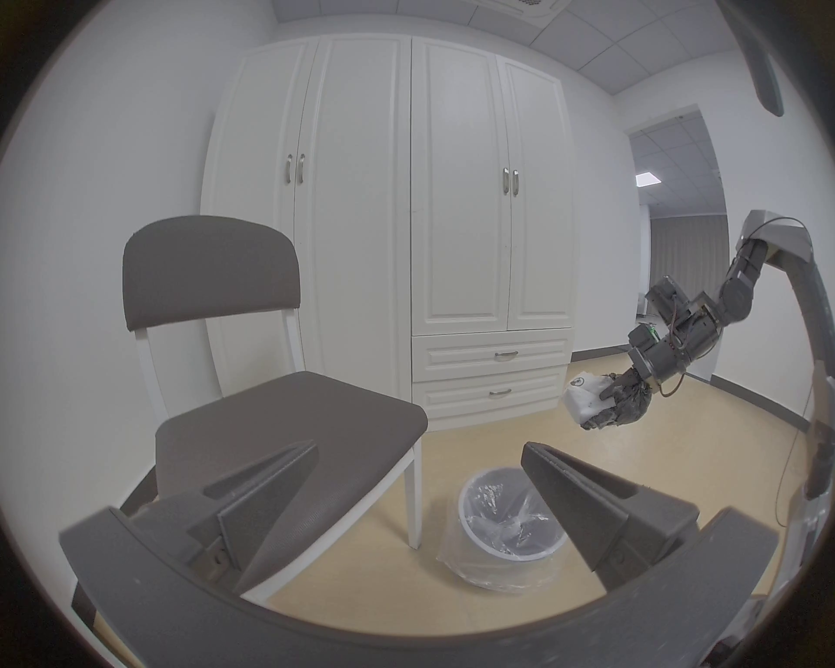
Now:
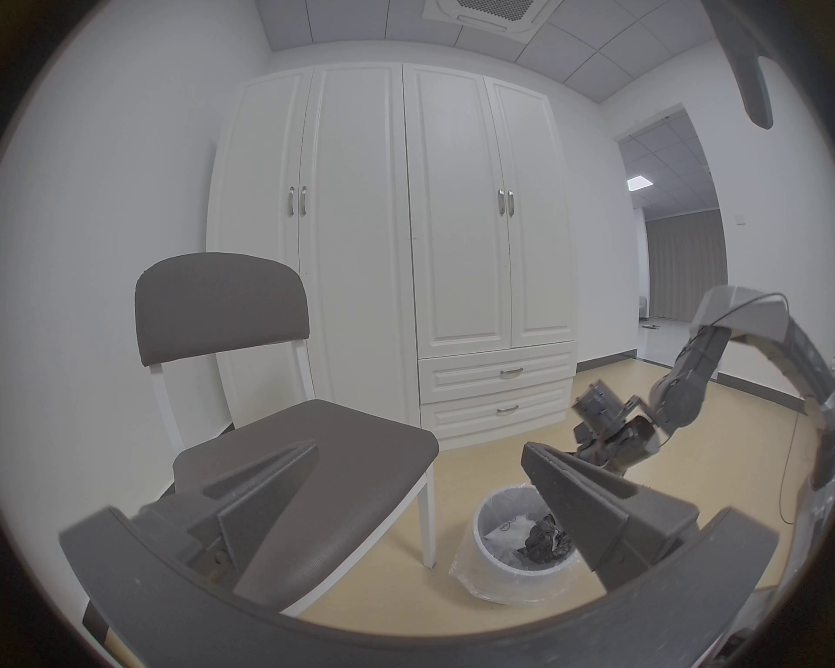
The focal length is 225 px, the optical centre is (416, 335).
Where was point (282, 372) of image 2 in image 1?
[272, 344]
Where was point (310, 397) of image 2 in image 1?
[299, 369]
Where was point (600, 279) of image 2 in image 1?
[601, 270]
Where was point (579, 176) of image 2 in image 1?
[587, 165]
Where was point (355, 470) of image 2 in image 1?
[338, 441]
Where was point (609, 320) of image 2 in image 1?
[606, 312]
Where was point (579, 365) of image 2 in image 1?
[575, 355]
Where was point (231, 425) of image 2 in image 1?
[222, 400]
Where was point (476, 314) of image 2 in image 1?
[474, 293]
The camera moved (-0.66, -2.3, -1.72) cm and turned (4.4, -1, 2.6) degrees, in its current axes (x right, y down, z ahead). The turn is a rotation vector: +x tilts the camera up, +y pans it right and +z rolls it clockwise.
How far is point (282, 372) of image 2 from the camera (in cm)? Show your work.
In image 1: (272, 344)
Lens distortion: too large to triangulate
Estimated depth ≈ 75.6 cm
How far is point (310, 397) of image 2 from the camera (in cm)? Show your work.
In image 1: (299, 369)
Lens distortion: too large to triangulate
Estimated depth ≈ 54.9 cm
